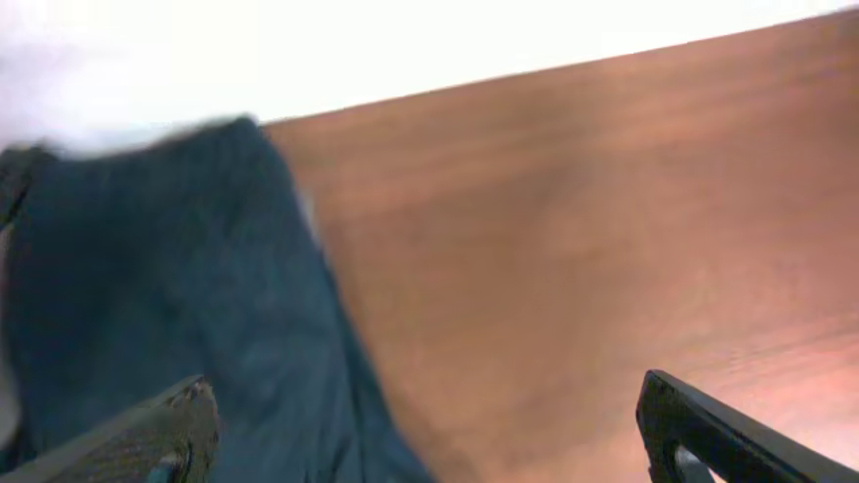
fingertip-to-shorts near <160, 295> distance (cm) ... 33.8
